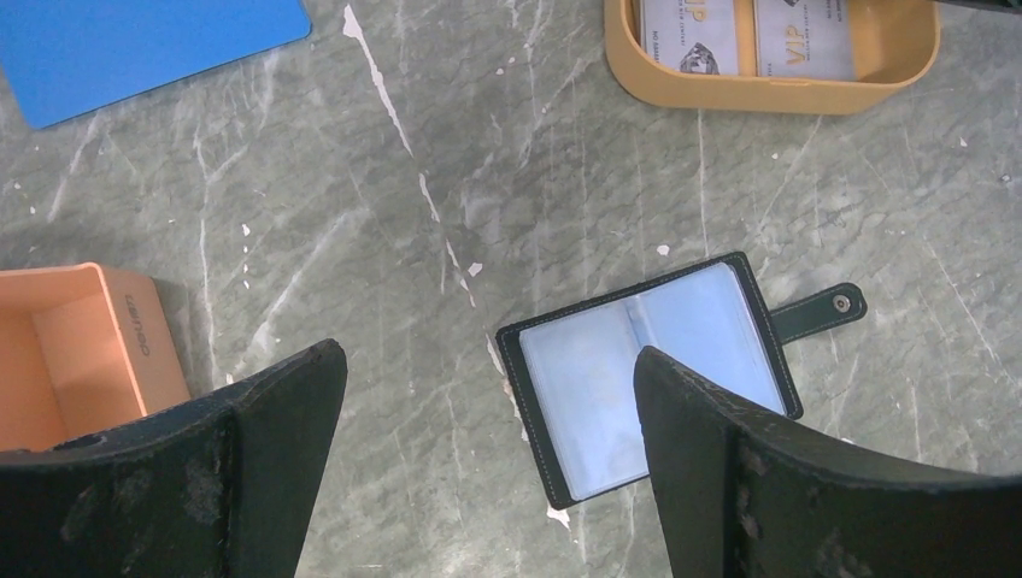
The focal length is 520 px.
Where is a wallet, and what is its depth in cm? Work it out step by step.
Location: (697, 313)
Opposite edges: (523, 421), (867, 308)
Apparent span = √((867 − 523)² + (421 − 308)²) = 362 px
Physical span ≈ 21.4 cm
Distance from the camera = focal length × physical span ÷ apparent span = 520 × 21.4 ÷ 362 = 30.7 cm
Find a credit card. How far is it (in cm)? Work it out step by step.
Location: (689, 41)
Opposite edges: (642, 37), (735, 37)
Apparent span = 735 − 642 = 93 px
Physical span ≈ 5.6 cm
Distance from the camera = focal length × physical span ÷ apparent span = 520 × 5.6 ÷ 93 = 31.3 cm
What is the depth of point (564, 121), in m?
0.314
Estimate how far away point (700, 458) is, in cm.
9.7
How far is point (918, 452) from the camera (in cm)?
31.1
